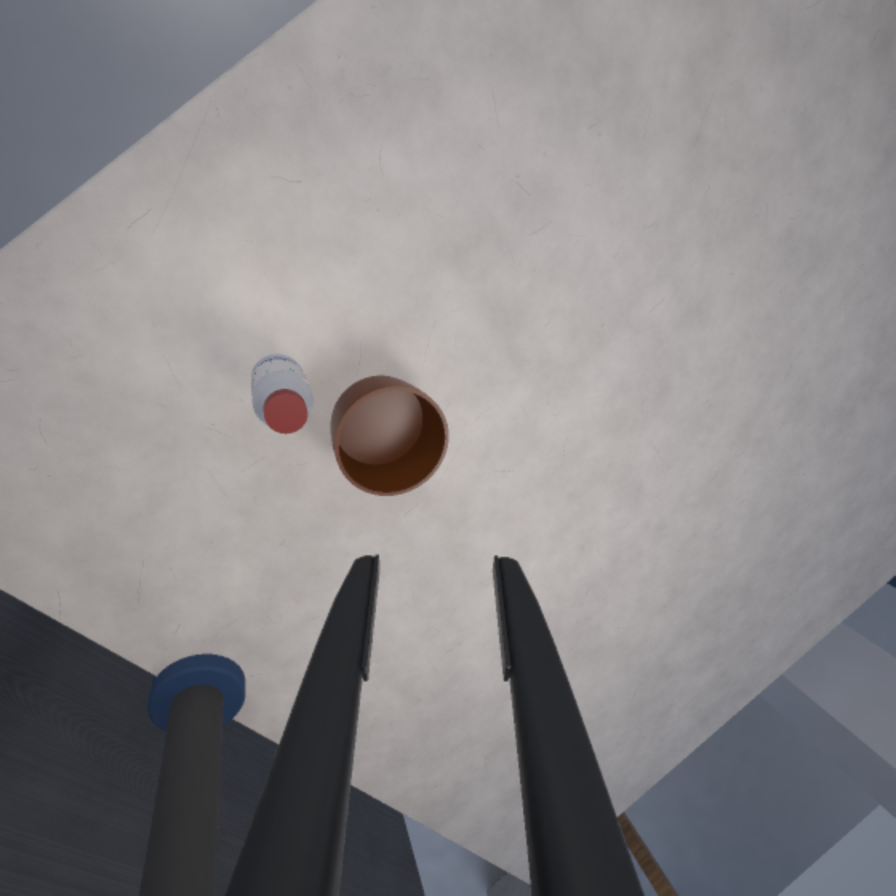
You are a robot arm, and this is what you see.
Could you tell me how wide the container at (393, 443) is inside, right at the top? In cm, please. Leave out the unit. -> 9.5
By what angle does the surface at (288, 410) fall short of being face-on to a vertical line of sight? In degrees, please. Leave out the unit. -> 0
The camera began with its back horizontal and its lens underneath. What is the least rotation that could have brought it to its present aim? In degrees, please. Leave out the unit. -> 30
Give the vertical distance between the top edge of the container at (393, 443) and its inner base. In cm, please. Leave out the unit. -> 5.3
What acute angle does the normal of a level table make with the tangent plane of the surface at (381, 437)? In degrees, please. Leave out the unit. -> 90
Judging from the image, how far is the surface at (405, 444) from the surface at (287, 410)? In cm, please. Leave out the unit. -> 16.4
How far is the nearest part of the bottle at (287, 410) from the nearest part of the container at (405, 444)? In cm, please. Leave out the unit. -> 2.7
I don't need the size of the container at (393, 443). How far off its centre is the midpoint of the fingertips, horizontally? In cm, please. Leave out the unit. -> 11.0
